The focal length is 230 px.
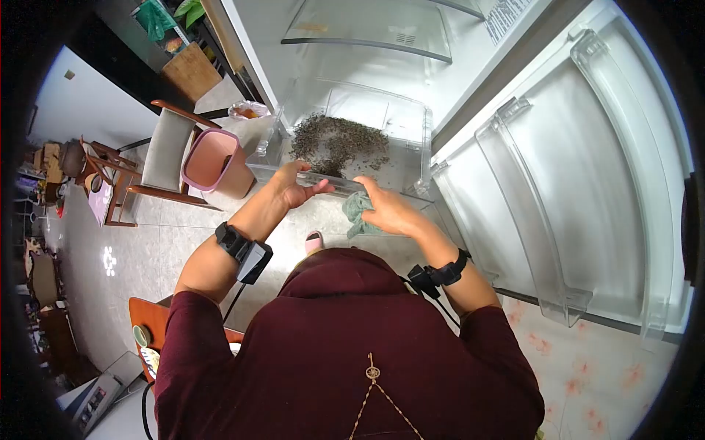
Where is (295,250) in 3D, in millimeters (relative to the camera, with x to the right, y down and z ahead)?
(-381, 134, 1369)

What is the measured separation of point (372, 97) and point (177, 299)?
0.708 m

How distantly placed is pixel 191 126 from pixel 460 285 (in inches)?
48.63

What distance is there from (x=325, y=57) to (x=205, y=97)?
5.377 ft

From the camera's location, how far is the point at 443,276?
0.351 m

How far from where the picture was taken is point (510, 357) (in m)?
0.202

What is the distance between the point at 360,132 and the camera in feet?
1.989

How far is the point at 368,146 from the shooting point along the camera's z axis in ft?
1.977

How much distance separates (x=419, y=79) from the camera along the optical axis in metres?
0.631

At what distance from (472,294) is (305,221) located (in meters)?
1.184

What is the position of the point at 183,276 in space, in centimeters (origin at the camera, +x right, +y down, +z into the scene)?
(-26.9, 7.5, 27.0)

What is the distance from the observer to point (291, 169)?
38.1 cm

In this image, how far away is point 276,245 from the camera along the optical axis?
1347mm

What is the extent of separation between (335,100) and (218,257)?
59.6 cm

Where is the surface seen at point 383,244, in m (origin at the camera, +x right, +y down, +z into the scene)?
(0.171, 0.096, 1.427)

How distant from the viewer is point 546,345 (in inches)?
33.44

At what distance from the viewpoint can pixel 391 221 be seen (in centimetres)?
35.6
